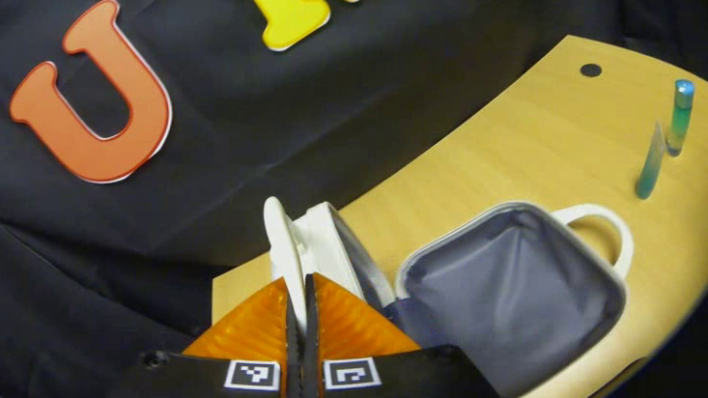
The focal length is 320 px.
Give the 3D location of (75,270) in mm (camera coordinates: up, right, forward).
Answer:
(-208, -548, 422)

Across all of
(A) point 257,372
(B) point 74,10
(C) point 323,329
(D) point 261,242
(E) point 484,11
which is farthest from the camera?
(D) point 261,242

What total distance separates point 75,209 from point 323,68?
1.742 ft

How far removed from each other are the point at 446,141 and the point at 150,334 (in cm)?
78.3

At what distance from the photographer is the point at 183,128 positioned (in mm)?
393

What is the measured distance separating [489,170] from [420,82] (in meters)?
0.202

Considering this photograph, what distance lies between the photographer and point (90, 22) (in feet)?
0.797

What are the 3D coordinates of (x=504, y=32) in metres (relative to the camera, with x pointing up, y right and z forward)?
(0.336, 0.309, 0.455)

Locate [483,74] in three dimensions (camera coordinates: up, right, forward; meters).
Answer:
(0.252, 0.258, 0.505)

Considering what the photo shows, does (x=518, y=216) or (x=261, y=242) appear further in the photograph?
(x=261, y=242)

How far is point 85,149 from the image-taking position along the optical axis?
351 millimetres

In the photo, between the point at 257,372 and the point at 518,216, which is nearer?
the point at 257,372

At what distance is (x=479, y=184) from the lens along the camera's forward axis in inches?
18.61

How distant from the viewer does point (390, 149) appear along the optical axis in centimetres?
53.9

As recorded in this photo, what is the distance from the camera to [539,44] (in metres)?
0.506

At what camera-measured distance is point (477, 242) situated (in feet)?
1.243

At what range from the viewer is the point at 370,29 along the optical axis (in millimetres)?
385

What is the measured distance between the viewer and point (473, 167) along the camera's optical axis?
49.8cm

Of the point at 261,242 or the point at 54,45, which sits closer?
the point at 54,45

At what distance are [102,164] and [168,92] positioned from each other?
0.190 m

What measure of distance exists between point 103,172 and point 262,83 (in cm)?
32.2

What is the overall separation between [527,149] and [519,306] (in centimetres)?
29.4

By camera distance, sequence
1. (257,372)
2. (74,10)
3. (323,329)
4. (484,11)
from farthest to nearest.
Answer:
(484,11) > (74,10) > (323,329) > (257,372)
